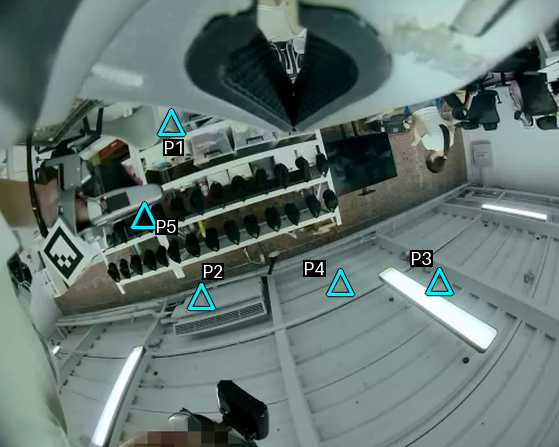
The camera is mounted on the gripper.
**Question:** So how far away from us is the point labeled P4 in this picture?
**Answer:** 2.19 m

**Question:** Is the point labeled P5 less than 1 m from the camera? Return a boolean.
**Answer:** False

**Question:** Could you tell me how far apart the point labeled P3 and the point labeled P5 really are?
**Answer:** 3.39 m

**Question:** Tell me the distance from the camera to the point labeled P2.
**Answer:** 2.28 m

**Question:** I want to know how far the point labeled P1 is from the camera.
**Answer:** 1.43 m

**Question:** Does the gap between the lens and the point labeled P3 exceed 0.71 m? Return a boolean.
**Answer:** True

